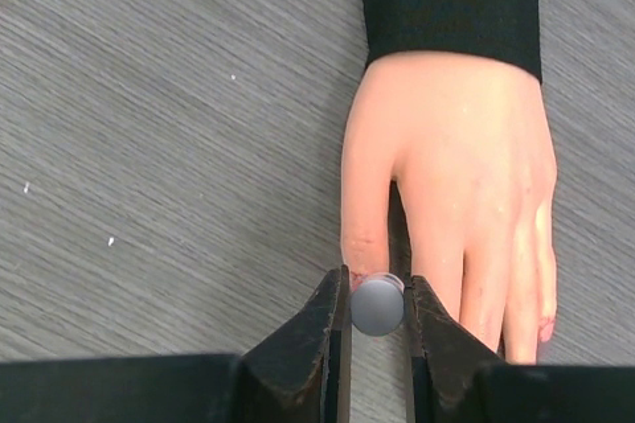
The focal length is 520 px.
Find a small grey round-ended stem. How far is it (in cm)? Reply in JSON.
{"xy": [379, 299], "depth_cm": 13.7}
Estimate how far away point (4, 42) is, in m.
0.187
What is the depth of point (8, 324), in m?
0.181
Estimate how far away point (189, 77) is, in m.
0.200
